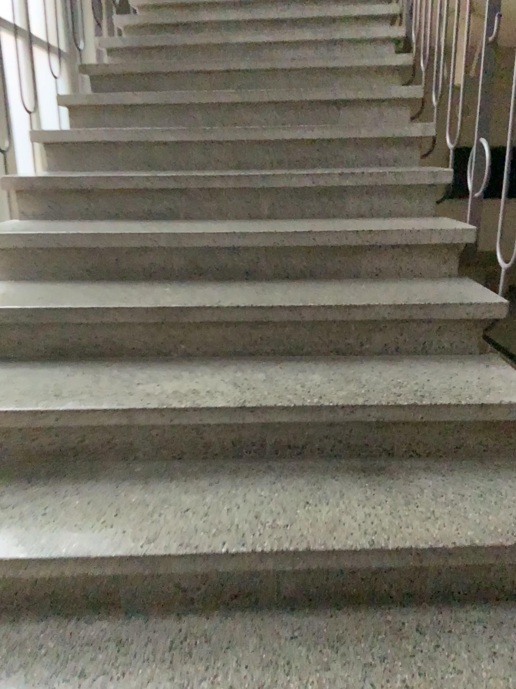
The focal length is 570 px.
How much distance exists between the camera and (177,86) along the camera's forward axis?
2.69 m

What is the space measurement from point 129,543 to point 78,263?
1.06 meters

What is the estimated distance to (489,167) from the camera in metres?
1.78

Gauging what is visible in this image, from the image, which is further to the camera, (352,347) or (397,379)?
(352,347)

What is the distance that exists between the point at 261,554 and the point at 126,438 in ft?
1.52

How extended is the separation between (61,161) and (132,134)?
0.33m

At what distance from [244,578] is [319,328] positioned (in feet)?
2.31

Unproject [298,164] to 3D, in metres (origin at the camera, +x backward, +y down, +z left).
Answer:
(-2.28, -0.69, -0.17)

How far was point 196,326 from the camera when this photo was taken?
159cm

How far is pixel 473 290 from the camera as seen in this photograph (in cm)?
166

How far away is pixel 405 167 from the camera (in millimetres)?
2080

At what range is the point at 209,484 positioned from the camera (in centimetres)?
128

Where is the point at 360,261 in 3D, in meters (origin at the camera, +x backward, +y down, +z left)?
(-1.82, -0.24, -0.33)

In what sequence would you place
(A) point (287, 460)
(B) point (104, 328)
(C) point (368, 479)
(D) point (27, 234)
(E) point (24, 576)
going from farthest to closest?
(D) point (27, 234) > (B) point (104, 328) > (A) point (287, 460) > (C) point (368, 479) > (E) point (24, 576)

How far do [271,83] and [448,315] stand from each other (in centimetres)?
162

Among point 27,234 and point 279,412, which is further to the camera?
point 27,234

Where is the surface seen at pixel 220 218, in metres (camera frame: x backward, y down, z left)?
(-2.09, -0.43, 0.13)

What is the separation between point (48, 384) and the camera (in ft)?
4.68

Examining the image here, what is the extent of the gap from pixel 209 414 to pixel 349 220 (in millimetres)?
865

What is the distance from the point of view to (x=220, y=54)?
286 cm

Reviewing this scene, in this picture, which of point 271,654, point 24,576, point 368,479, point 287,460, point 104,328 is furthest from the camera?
point 104,328

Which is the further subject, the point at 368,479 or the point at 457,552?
the point at 368,479

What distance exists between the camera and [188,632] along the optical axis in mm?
1083
